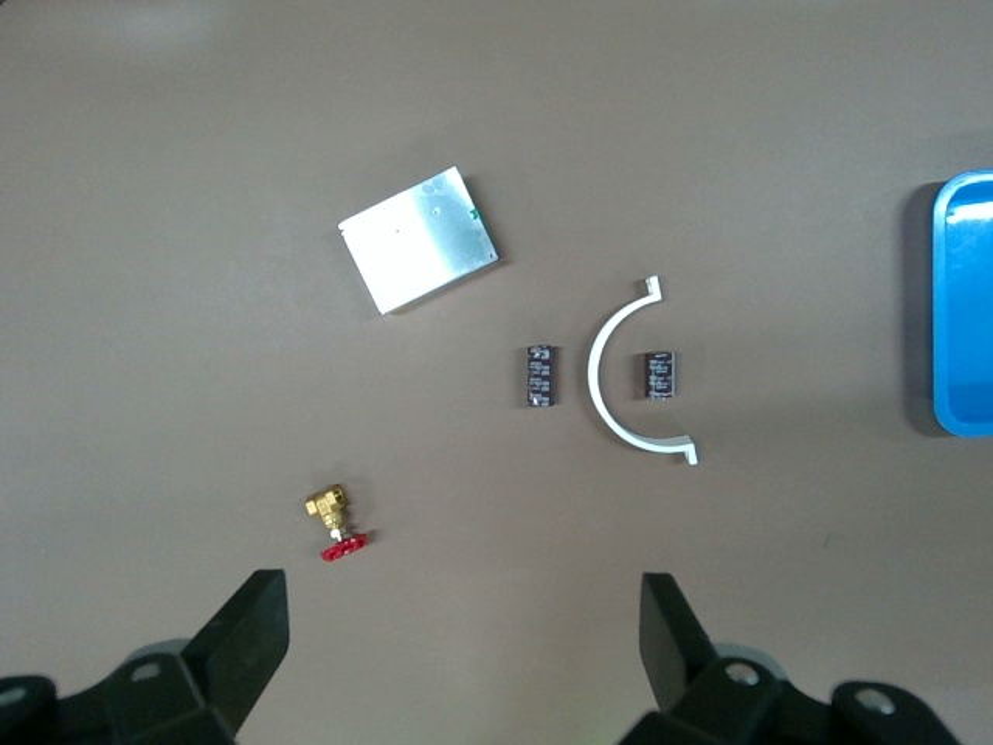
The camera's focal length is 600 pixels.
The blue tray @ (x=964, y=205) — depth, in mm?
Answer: 610 mm, roughly.
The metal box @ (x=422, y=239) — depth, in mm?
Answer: 595 mm, roughly.
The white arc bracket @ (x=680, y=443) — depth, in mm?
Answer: 632 mm, roughly.
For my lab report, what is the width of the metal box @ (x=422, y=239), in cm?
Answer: Probably around 12.9 cm.
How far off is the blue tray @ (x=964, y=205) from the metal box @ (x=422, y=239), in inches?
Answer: 21.8 in or so.
